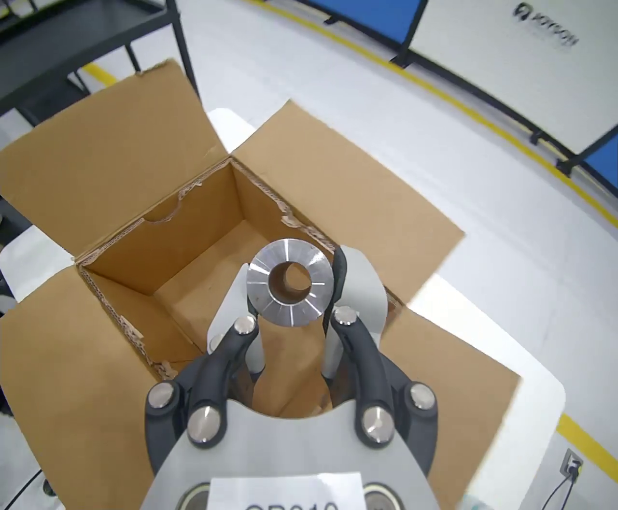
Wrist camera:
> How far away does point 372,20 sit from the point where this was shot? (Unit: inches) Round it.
73in
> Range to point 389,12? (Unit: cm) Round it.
173cm
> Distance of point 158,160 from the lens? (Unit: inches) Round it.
10in
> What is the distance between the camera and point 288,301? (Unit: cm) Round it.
10cm
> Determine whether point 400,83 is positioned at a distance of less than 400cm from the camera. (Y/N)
Y
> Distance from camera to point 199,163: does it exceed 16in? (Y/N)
N
